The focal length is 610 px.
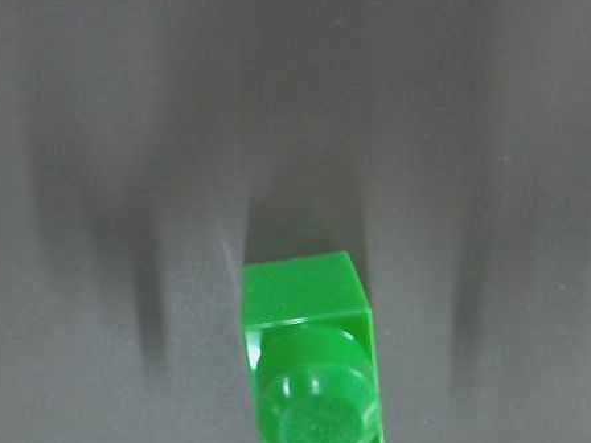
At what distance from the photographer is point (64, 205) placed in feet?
0.573

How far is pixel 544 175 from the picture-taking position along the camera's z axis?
0.183 m

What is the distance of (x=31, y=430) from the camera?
7.78 inches

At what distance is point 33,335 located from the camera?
187 mm

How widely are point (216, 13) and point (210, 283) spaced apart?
0.258 ft

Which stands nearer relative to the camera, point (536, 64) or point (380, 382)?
point (536, 64)

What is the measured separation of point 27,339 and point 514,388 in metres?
0.158

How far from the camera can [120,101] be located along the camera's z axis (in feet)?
0.547

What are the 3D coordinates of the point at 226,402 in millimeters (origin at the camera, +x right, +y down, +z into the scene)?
(-23, 59, 200)

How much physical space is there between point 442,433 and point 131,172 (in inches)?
5.24

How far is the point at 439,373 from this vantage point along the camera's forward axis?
0.202m

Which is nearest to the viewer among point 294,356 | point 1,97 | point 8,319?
point 294,356

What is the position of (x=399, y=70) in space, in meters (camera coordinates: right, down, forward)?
(0.029, -0.042, 0.170)

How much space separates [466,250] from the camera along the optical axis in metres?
0.189

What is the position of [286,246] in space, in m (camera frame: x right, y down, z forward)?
(-0.003, 0.008, 0.184)

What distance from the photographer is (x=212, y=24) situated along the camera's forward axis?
0.533 feet

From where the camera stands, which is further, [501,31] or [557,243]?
[557,243]

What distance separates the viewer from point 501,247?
18.9cm

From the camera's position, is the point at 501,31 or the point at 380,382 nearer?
the point at 501,31

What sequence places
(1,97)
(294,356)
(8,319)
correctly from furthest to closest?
(8,319), (1,97), (294,356)

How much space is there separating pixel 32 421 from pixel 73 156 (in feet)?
0.299

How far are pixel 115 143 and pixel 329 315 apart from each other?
7.7 cm

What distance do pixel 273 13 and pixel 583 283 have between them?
12.5cm
